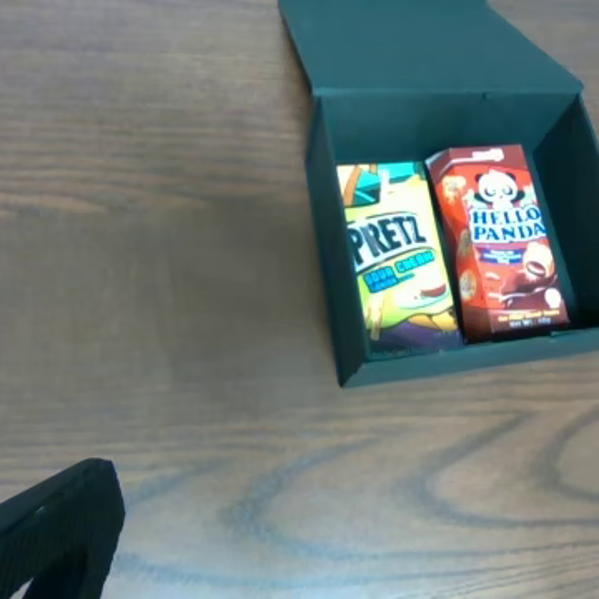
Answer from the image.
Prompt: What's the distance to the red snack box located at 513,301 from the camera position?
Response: About 362 mm.

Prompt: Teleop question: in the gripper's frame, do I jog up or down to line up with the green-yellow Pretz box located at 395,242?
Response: Go down.

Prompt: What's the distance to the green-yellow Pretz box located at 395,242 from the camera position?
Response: About 377 mm.

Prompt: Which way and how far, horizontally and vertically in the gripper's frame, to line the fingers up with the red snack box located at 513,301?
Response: Go 100 mm right and 88 mm down.

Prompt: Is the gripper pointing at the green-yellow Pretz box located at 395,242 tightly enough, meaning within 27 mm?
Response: no

